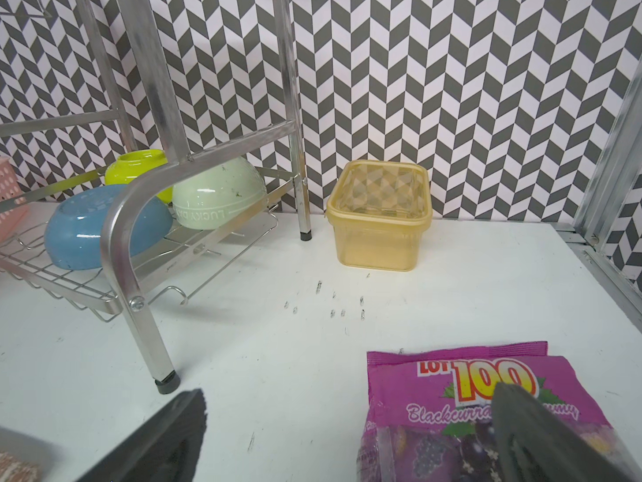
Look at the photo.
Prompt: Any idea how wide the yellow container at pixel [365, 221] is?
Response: Around 10.7 centimetres.

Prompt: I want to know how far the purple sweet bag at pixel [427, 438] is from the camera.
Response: Around 15.8 centimetres.

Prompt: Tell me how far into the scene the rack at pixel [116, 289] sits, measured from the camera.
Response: Around 19.5 centimetres.

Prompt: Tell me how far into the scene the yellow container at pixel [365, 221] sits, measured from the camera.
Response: Around 30.5 centimetres.

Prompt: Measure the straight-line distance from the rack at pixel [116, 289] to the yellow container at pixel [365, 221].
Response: Around 21.7 centimetres.

